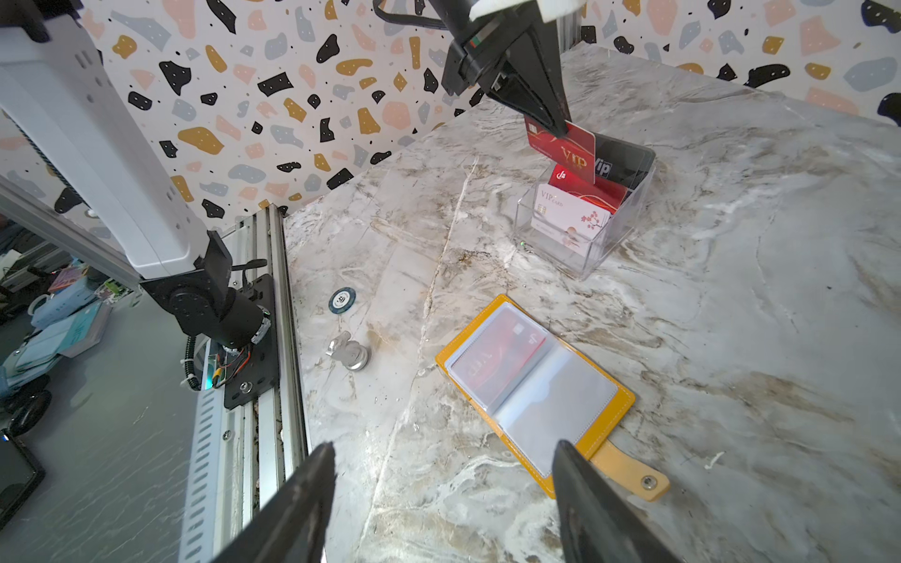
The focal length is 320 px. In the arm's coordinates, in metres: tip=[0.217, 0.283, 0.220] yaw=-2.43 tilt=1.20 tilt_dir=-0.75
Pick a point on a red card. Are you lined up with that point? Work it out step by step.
Red card: at (570, 151)
Going straight down, the gripper lands at: (516, 526)
Offset right in the image ≈ 0.101 m
Offset up in the image ≈ 0.236 m
Image right, in the arm's axes = (cos(yaw), sin(yaw)) = (cos(-2.43), sin(-2.43)) = (-0.757, -0.653)
Image up, in the arm's axes = (-sin(yaw), cos(yaw)) = (0.653, -0.757)
Move = offset right * image right + offset up * image up = 0.101 * (-0.757, -0.653) + 0.236 * (0.653, -0.757) = (0.078, -0.245) m
Goal = tip + move = (0.217, 0.283) + (0.078, -0.245) = (0.295, 0.038) m
Distance to move = sqrt(0.078^2 + (-0.245)^2) = 0.257 m
Lined up (within 0.02 m)? 0.257 >= 0.02, so no
